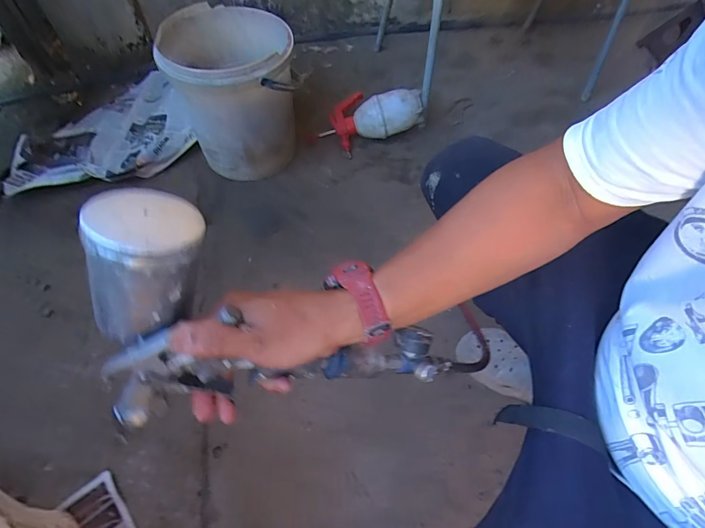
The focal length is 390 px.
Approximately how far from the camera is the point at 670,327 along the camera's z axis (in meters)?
0.31

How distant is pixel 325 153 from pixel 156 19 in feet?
2.04

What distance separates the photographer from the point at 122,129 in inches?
42.23

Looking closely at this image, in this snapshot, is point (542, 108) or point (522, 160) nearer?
point (522, 160)

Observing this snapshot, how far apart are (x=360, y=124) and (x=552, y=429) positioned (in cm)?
87.1

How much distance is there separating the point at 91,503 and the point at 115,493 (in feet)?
0.12

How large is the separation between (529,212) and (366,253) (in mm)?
603

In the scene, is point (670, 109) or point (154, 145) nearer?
point (670, 109)

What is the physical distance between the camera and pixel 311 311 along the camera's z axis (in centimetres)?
30.8

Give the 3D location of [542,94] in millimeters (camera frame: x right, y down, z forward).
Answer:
(599, -537, 1276)

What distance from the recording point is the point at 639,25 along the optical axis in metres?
1.25

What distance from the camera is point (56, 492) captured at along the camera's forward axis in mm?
656

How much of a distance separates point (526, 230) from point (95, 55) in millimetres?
1274

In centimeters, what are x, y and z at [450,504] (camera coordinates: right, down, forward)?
(16.3, 40.5, 65.0)

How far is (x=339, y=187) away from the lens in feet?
3.38

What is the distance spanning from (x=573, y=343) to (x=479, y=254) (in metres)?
0.18

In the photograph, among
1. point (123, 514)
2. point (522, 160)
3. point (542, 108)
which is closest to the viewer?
point (522, 160)

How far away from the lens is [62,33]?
41.21 inches

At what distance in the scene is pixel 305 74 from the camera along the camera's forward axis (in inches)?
47.39

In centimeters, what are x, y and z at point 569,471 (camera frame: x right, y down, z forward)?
(20.9, 20.1, 37.7)

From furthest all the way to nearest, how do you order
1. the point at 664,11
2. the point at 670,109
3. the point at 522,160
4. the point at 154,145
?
1. the point at 664,11
2. the point at 154,145
3. the point at 522,160
4. the point at 670,109

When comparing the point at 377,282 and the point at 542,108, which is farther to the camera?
the point at 542,108

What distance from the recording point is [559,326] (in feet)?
1.39
